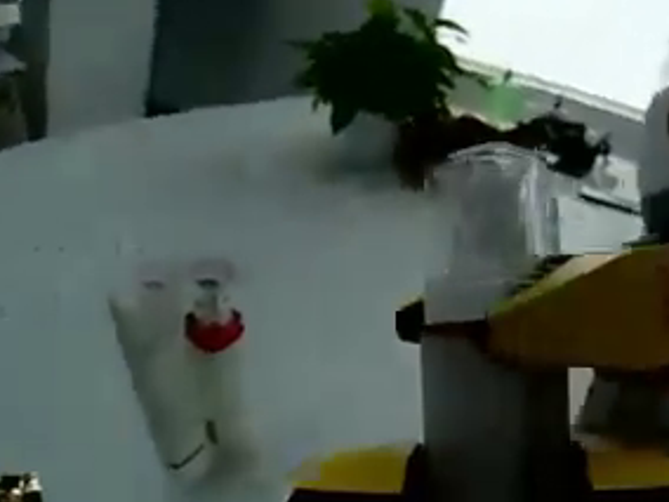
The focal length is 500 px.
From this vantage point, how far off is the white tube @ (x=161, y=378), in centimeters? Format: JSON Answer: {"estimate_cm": 30.7}
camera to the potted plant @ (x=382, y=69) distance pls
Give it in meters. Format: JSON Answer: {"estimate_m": 0.985}
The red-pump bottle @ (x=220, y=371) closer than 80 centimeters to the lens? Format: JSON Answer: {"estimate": true}
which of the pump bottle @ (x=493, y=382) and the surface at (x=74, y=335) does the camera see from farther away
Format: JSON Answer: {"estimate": "surface at (x=74, y=335)"}
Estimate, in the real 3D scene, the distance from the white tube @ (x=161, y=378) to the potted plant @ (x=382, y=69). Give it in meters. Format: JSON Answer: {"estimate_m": 0.841}
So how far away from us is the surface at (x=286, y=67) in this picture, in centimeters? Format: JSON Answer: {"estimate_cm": 278.3}
